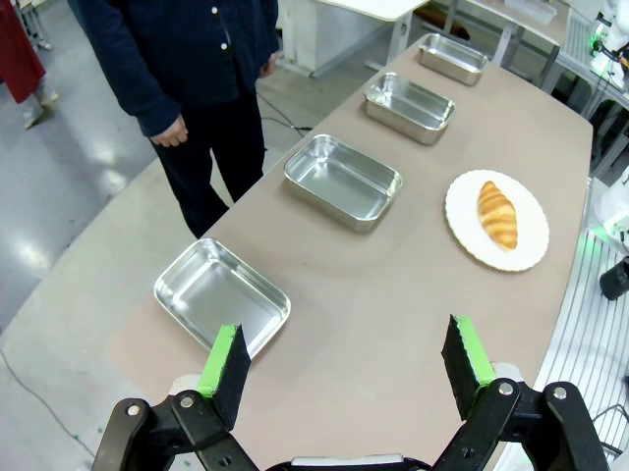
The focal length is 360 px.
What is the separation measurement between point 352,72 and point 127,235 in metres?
1.771

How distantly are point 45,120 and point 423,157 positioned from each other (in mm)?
2810

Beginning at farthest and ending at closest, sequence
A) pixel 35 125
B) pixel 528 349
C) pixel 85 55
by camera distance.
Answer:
pixel 85 55, pixel 35 125, pixel 528 349

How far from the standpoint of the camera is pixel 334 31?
2.072 m

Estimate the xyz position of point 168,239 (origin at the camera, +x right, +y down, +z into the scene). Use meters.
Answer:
(-0.704, -0.004, 1.627)

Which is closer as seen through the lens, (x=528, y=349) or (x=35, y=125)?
(x=528, y=349)

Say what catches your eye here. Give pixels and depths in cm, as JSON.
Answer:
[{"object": "croissant", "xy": [497, 213], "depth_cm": 58.7}, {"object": "tray", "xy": [222, 297], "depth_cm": 52.4}]

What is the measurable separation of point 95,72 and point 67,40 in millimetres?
1205

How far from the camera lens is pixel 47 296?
1.446m

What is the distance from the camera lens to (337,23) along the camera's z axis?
6.668ft

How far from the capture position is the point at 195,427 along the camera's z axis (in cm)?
8.4

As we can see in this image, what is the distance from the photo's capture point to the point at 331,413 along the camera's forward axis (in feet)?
1.499

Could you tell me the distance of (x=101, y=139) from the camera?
1.965 m

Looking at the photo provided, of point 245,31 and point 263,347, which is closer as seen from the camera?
point 263,347

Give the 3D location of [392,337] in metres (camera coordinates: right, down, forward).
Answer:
(0.117, 0.145, 0.513)

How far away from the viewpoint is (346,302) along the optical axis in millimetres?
539

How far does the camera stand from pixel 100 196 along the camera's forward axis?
1.748 m

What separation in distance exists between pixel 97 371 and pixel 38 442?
0.522 meters
